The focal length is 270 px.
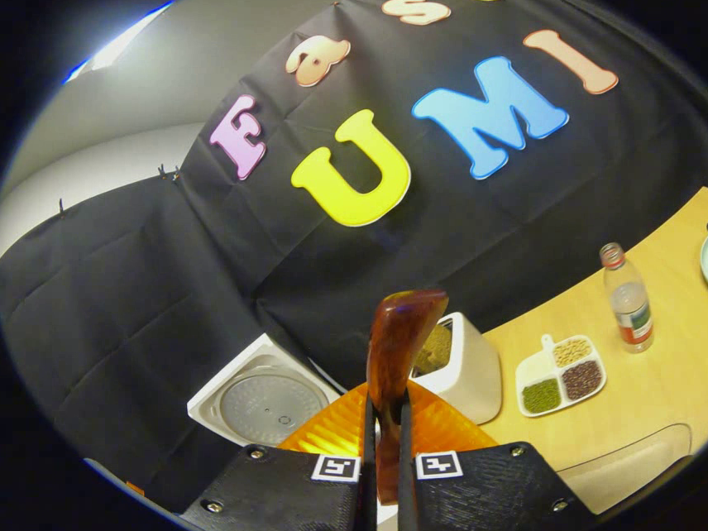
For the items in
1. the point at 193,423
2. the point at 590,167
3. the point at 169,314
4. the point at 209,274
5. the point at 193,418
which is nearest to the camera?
the point at 193,418

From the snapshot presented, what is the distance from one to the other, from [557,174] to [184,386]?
1.419 meters

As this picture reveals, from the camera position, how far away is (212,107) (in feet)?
7.954

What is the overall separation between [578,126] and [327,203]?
0.798 m

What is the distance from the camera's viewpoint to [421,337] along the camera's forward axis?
0.094m

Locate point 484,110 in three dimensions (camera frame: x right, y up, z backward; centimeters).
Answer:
(32.6, 46.8, -52.8)

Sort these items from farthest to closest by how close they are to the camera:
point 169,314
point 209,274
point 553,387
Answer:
point 209,274 > point 169,314 > point 553,387

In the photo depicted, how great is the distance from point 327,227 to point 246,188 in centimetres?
40.4

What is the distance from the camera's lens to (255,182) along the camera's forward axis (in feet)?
3.027

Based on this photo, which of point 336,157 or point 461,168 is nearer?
point 461,168

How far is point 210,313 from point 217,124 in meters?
0.929

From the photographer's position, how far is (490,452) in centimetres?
5.6

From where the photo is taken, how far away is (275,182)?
34.88 inches

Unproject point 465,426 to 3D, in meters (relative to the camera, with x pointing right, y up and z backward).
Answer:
(0.042, -0.073, -0.082)

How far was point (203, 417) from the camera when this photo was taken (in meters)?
0.384

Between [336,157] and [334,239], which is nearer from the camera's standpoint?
[336,157]

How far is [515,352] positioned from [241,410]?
0.600 m

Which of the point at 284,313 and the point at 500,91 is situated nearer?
the point at 500,91

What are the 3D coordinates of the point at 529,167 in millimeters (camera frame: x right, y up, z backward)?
(445, 294, -538)

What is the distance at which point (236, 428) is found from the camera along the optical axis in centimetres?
41.7

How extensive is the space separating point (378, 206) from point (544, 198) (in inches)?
18.60

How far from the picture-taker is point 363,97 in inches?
25.57

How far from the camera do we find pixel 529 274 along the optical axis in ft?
2.117
